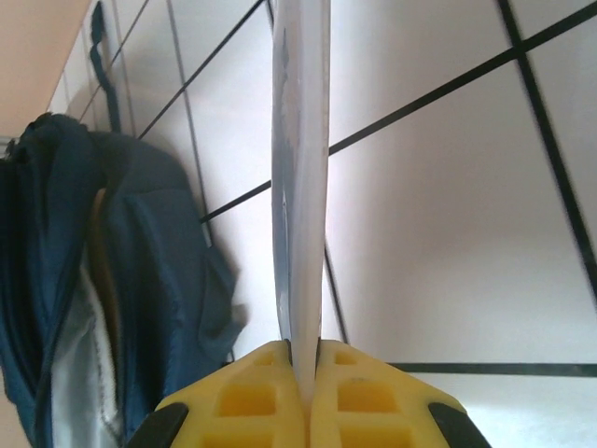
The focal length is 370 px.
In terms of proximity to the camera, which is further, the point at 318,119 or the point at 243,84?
the point at 243,84

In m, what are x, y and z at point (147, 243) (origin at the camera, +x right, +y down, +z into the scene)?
(-0.093, 0.009, 0.226)

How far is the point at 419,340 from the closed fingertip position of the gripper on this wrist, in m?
0.07

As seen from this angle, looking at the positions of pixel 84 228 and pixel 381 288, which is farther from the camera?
pixel 84 228

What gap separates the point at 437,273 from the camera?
0.14 m

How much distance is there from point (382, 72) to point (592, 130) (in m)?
0.08

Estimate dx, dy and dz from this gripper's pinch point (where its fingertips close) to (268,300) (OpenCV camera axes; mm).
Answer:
(-19, 7, 119)

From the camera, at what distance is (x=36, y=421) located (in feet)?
0.69

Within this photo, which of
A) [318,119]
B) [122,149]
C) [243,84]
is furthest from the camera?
[122,149]

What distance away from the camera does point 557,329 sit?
113 millimetres

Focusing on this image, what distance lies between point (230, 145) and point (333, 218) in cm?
9.5

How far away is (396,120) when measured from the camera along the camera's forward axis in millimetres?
149

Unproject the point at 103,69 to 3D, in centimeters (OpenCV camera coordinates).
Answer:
(-21.0, -17.0, 39.2)

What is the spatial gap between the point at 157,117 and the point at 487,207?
0.27m

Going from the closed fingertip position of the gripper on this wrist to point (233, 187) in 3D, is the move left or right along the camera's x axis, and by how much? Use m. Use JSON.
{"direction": "left", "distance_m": 0.043}

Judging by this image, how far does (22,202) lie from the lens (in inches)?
9.53

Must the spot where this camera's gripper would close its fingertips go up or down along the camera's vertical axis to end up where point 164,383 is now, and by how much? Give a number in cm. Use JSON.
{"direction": "down", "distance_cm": 5.9}

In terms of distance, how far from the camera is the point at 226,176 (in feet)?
0.78

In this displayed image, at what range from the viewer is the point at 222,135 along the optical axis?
238 millimetres

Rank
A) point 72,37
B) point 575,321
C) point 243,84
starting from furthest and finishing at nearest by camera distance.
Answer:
point 72,37 > point 243,84 > point 575,321

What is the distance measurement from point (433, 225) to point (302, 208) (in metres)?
0.08

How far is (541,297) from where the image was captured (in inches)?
4.53

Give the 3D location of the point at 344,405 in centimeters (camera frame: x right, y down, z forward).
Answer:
(0.9, 3.5, 7.2)

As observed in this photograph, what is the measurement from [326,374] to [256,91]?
17.8 centimetres

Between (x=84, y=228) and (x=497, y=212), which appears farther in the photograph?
(x=84, y=228)

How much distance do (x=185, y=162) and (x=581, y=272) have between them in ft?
0.81

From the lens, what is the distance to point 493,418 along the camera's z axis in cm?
12.7
